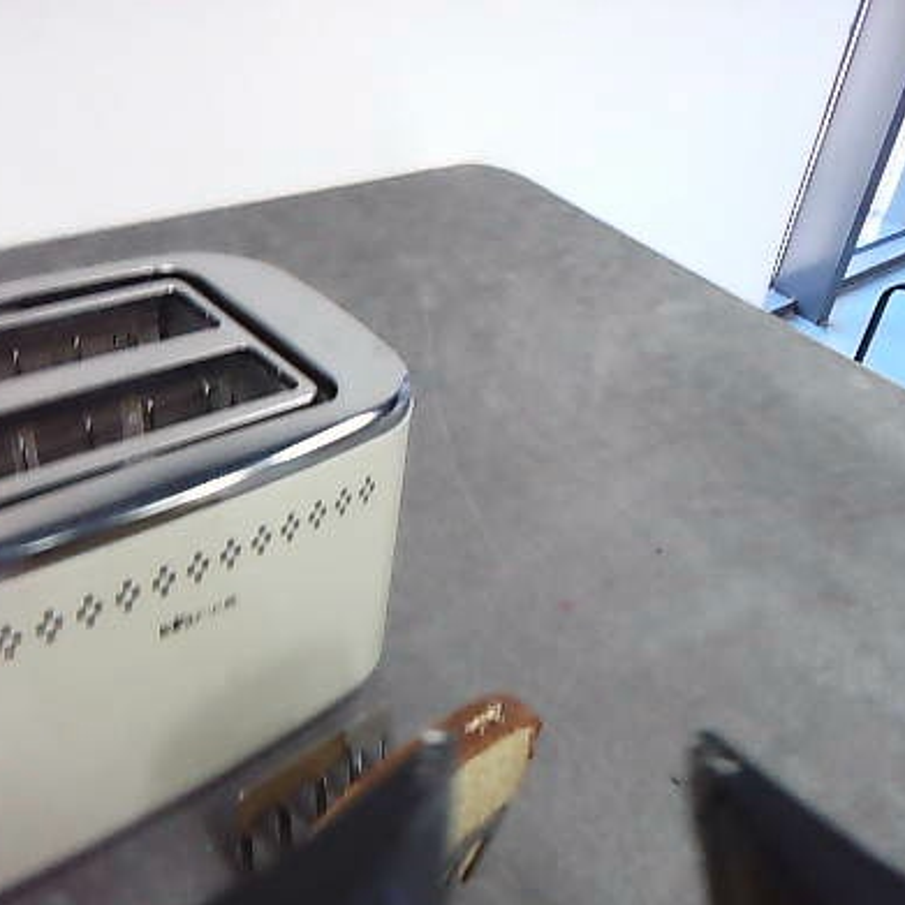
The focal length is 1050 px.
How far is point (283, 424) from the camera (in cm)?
39.5
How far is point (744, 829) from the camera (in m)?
0.104
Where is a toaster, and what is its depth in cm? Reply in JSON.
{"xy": [112, 484], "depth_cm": 34.8}
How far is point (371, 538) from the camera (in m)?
0.452
